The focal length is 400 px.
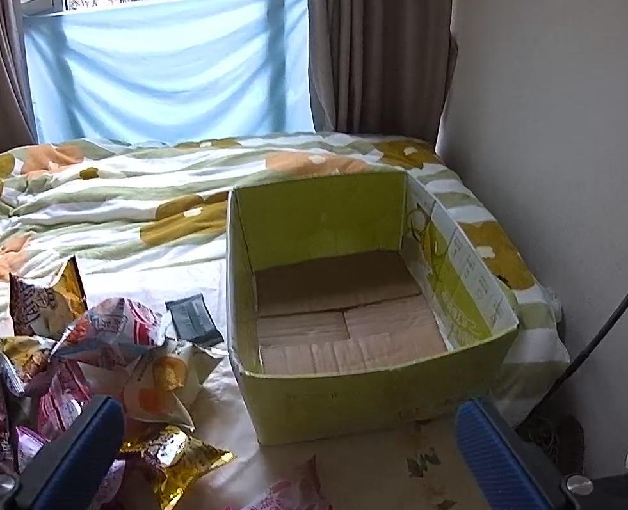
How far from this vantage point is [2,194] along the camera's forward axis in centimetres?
96.2

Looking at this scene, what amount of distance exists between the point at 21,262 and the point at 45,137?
3.039 feet

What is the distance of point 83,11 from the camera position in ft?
3.727

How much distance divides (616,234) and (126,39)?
5.588 feet

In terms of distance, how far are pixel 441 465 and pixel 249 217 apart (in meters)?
0.368

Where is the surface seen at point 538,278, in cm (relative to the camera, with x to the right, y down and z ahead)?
(62.6, 5.2, 96.5)

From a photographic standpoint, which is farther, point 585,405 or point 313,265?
point 585,405

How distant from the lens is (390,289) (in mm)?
496

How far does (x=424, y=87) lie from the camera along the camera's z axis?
1.463 meters

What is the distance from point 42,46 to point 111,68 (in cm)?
34.4

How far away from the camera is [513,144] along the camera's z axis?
104.5 centimetres

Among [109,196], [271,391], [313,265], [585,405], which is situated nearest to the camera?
[271,391]

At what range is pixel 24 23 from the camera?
1052mm

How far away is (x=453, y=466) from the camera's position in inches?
12.34

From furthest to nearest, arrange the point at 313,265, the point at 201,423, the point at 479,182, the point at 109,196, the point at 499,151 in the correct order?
the point at 479,182, the point at 499,151, the point at 109,196, the point at 313,265, the point at 201,423

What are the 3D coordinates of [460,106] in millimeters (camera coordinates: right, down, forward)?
(563, -572, 1352)

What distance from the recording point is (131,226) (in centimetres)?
91.9

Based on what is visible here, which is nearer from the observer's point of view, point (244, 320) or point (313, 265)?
point (244, 320)

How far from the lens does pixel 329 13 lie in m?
1.220

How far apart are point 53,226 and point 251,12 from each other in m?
1.077

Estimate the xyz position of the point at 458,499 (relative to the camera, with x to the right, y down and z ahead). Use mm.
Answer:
(136, 216, 286)

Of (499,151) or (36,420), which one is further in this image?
(499,151)

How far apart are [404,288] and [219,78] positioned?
1313 mm
